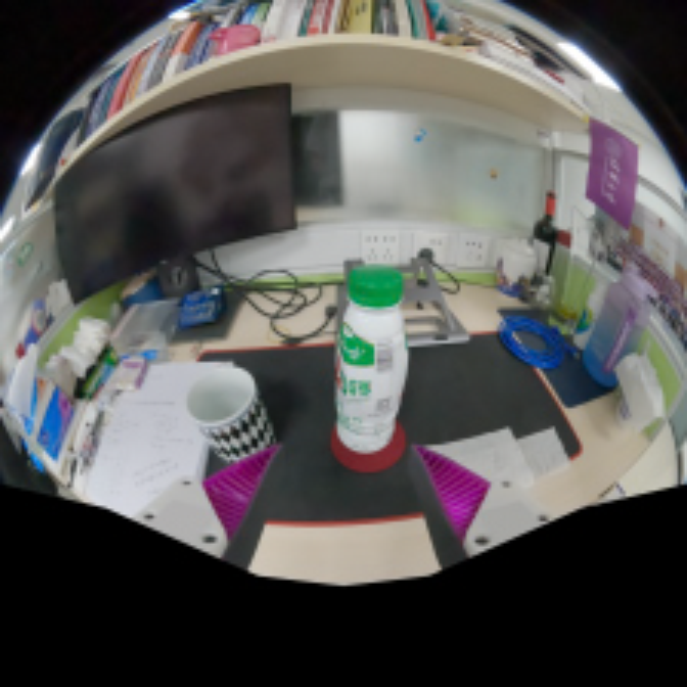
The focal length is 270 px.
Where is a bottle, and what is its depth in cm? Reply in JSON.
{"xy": [372, 345], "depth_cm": 19.4}
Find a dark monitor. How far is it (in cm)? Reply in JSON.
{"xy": [216, 170], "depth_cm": 36.4}
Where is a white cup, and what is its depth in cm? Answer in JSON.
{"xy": [225, 403], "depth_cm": 28.1}
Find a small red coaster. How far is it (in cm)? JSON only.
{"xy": [378, 461], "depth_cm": 27.4}
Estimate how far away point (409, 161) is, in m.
0.469
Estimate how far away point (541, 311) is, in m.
0.513
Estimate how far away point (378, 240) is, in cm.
56.3
